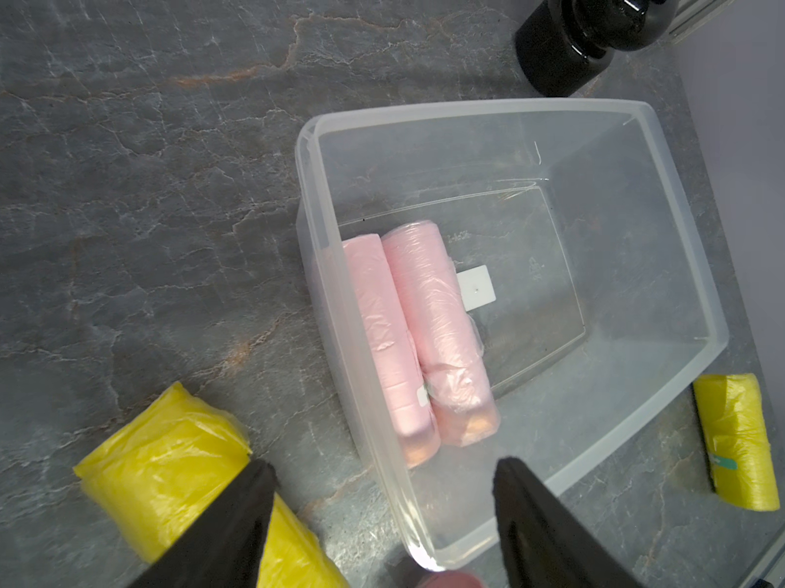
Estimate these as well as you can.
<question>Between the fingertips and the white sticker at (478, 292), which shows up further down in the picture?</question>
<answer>the fingertips</answer>
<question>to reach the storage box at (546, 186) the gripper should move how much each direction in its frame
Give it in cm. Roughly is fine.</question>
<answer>right by 17 cm, up by 2 cm, forward by 28 cm</answer>
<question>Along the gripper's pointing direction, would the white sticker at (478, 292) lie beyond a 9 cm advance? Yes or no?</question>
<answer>yes</answer>
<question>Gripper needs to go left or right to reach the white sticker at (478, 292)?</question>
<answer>right</answer>
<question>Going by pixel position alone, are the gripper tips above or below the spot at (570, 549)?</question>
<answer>above</answer>
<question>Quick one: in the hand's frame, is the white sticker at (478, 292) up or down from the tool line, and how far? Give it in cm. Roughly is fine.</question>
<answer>down by 4 cm</answer>
